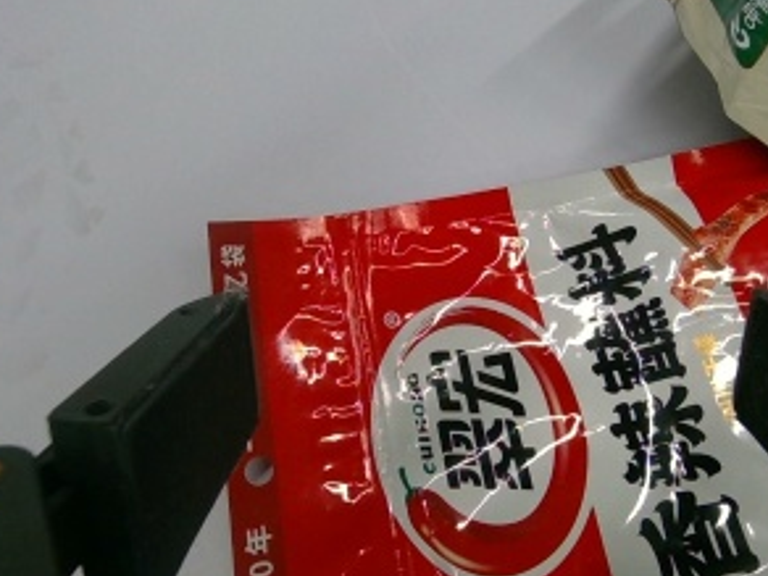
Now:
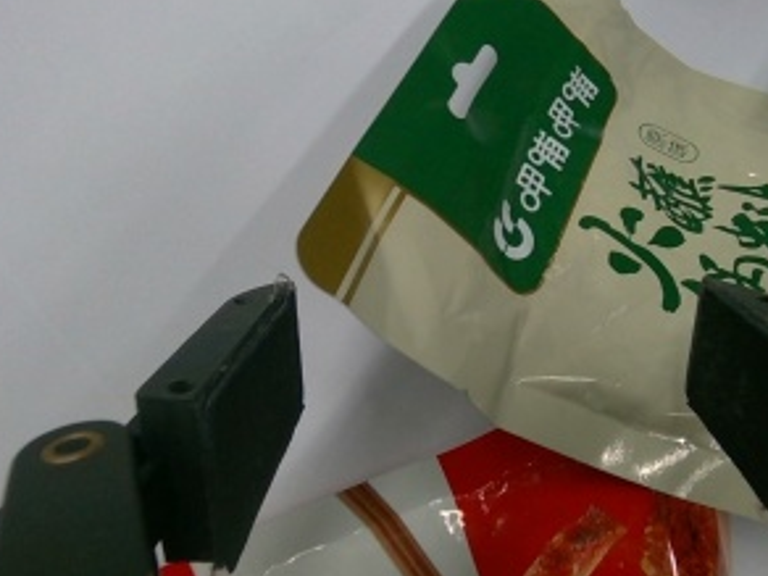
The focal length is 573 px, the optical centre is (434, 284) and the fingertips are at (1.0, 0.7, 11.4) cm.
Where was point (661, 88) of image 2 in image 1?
out of view
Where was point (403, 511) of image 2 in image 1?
[645, 184]
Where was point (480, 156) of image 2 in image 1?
out of view
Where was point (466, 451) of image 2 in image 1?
[690, 155]
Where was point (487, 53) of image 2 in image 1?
out of view
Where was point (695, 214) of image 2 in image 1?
out of view
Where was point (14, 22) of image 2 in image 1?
out of view
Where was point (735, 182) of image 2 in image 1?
out of view
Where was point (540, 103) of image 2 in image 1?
out of view
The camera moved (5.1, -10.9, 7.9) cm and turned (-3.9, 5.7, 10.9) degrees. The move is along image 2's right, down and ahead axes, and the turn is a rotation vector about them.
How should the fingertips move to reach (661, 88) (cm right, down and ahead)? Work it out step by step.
In image 1: out of view, so can't triangulate
Depth by eye ≈ 16.3 cm
Right of the camera = (x − centre x) × depth / focal length = (661 − 434) × 16.3 / 573 = 6.5 cm
Down from the camera = (y − centre y) × depth / focal length = (88 − 284) × 16.3 / 573 = -5.6 cm
From the fingertips = (right, down, depth) − fingertips = (6.5, -5.6, 16.3) − (1.0, 0.7, 11.4) = (5.5, -6.3, 4.9) cm
If I closed now, would that point be between the fingertips? no
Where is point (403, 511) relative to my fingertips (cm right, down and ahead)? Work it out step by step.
In image 1: (645, 184)
Lens distortion: small
Corrected for the turn = (645, 184) rotated by (3.9, -5.7, -10.9) degrees = (560, 114)
Parallax in y = 114 − 511 = -397 px
Pixels from centre = 114 − 284 = -170 px
Depth = (focal length × move down − pixels from centre × move ahead) / parallax = (573 × (-10.9) − (-170) × 7.9) / (-397) = (-6245.7 − (-1343)) / (-397) = -4902.7 / (-397) = 12.3 cm
Right of the camera = (x − centre x) × depth / focal length = (403 − 434) × 12.3 / 573 = -0.7 cm
Down from the camera = (y − centre y) × depth / focal length = (511 − 284) × 12.3 / 573 = 4.9 cm
From the fingertips = (right, down, depth) − fingertips = (-0.7, 4.9, 12.3) − (1.0, 0.7, 11.4) = (-1.7, 4.2, 0.9) cm
If I closed now, would that point be between the fingertips? no
